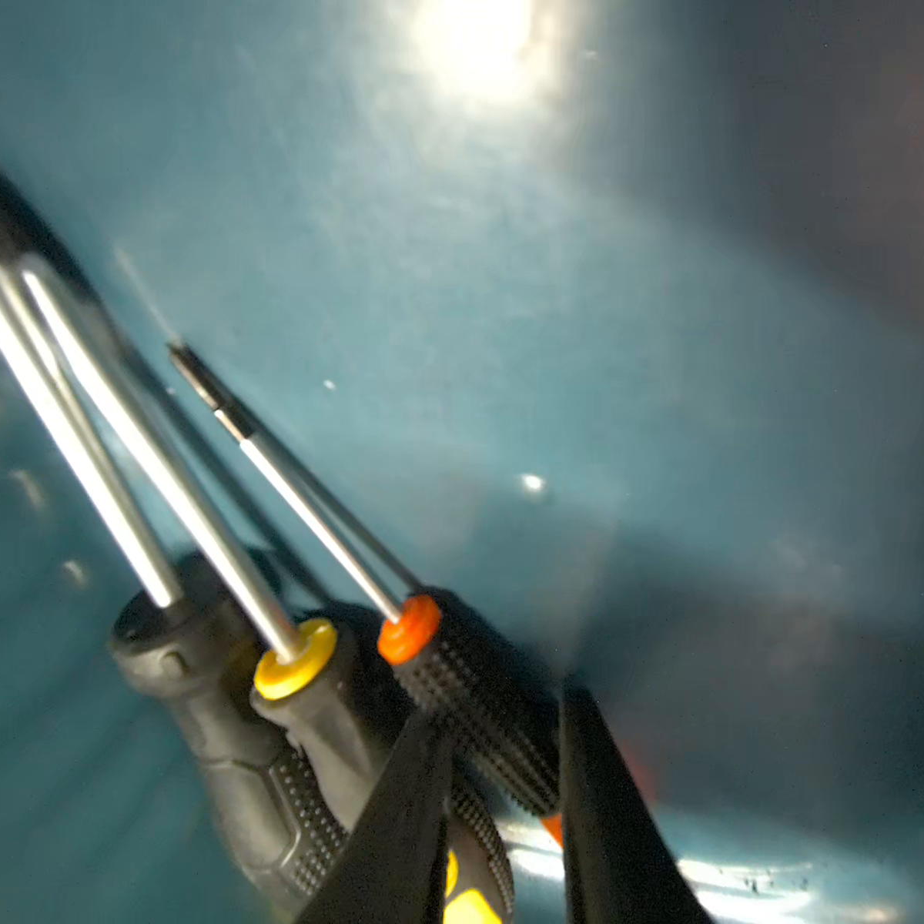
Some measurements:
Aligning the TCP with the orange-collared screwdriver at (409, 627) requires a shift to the left.
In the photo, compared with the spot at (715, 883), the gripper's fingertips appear higher.
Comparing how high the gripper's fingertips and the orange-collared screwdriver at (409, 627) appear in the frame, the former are lower.
